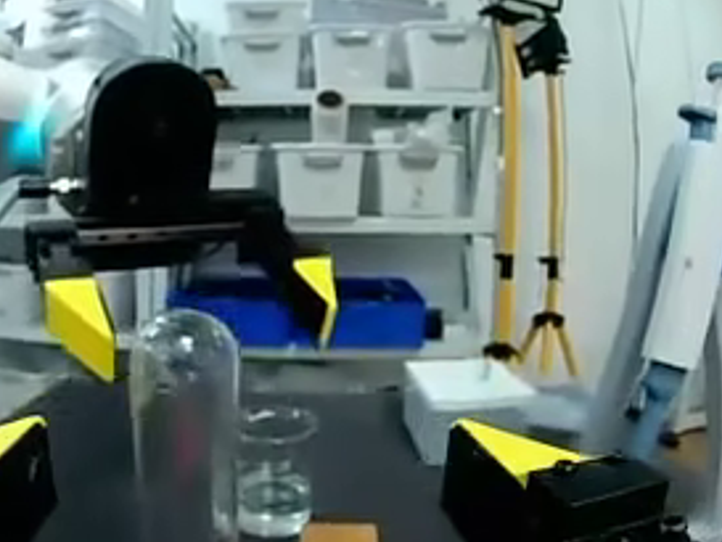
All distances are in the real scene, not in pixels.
Operator: distance from pixel (310, 403) to pixel (458, 271)? Reply in plain English.
Robot: Close to 1.80 m.
Operator: Could you estimate how far pixel (622, 228) is from the camera? Reply in plain English.
Robot: Somewhere near 2.40 m.
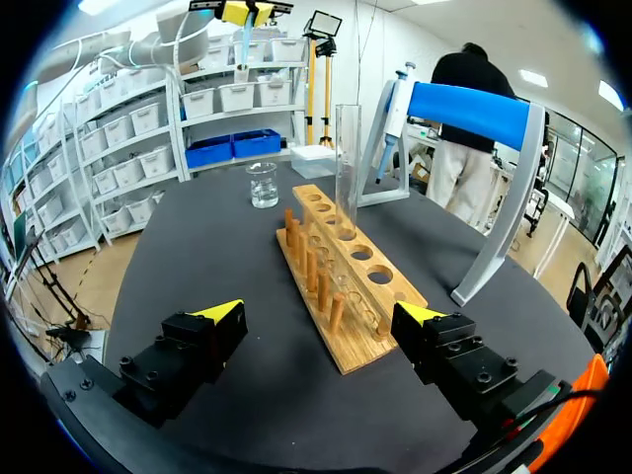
Operator: distance from pixel (376, 201) to pixel (166, 107)? Reply in plain English.
Robot: Close to 2.02 m.
Operator: Could you estimate how far pixel (275, 155) is from the camera? Reply in plain English.
Robot: Somewhere near 1.75 m.
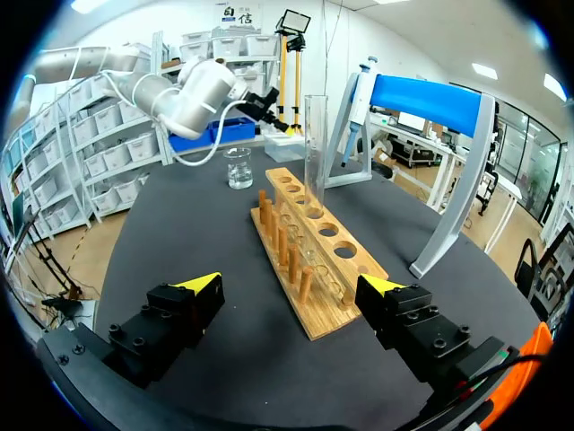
Operator: distance from pixel (314, 160) to pixel (382, 223)? Reply in plain English.
Robot: Close to 0.23 m.
Operator: Could you estimate how far pixel (132, 152) is from the camera? Reply in plain English.
Robot: Somewhere near 1.28 m.
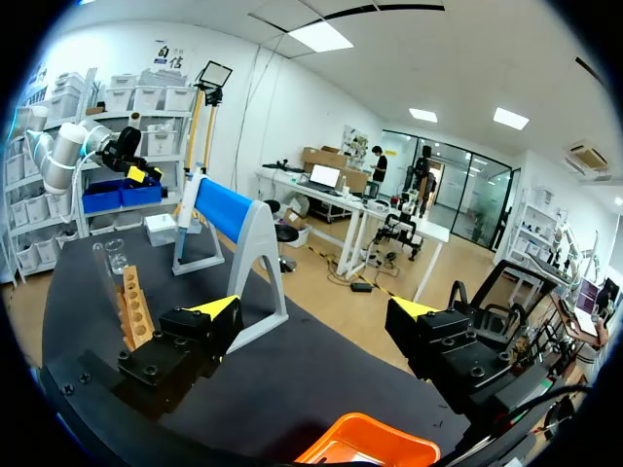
Operator: distance from pixel (268, 226) to pixel (167, 239)? Reply in plain English.
Robot: Close to 0.53 m.
Operator: Could you estimate how far pixel (458, 129) is from the camera? Reply in plain English.
Robot: Somewhere near 3.63 m.
